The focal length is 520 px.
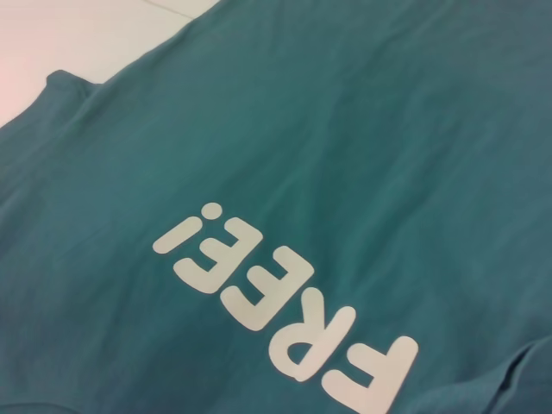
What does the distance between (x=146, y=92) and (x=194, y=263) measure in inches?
7.36

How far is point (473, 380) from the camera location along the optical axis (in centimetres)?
25.4

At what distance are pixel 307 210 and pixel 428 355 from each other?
0.118 meters

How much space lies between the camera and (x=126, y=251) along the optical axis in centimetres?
33.9

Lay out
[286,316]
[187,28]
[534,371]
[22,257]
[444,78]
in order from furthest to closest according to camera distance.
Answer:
1. [187,28]
2. [444,78]
3. [22,257]
4. [286,316]
5. [534,371]

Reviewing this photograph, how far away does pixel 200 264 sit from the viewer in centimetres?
32.4

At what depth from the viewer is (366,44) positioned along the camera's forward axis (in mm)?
442

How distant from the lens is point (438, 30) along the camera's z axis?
1.445ft

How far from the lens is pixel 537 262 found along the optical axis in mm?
290

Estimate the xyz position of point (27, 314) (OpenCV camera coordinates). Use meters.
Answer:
(-0.154, 0.064, 0.320)

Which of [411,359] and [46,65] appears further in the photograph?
[46,65]

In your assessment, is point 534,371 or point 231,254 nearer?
point 534,371

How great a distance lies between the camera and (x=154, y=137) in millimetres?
406

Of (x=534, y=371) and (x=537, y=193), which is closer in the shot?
(x=534, y=371)

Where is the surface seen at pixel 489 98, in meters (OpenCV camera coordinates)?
(0.150, -0.080, 0.380)

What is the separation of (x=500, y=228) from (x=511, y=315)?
56mm

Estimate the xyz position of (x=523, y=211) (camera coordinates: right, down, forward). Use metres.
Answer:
(0.144, 0.001, 0.313)

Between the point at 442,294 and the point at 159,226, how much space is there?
18.4 cm

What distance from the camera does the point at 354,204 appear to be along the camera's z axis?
0.334m

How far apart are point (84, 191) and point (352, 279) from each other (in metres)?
0.206

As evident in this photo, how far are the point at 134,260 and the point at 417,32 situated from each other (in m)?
0.297

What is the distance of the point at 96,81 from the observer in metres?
0.471

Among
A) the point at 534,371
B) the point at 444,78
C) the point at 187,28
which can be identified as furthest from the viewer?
the point at 187,28
